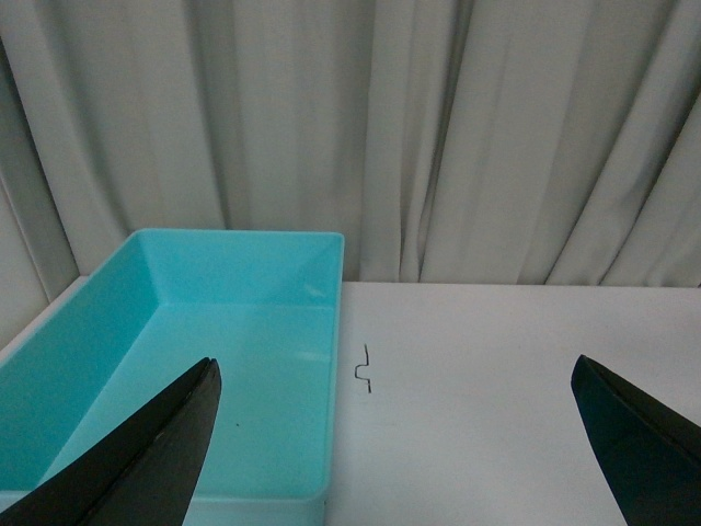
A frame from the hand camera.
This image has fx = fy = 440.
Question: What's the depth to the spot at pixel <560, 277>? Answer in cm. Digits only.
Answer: 60

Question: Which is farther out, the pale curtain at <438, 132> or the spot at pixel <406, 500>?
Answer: pale curtain at <438, 132>

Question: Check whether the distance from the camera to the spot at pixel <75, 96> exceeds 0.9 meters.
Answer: no

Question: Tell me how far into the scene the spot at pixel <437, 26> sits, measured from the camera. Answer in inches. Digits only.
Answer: 17

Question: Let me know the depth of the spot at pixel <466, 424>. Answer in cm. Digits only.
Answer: 41

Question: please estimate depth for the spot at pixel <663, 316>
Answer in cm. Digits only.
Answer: 56

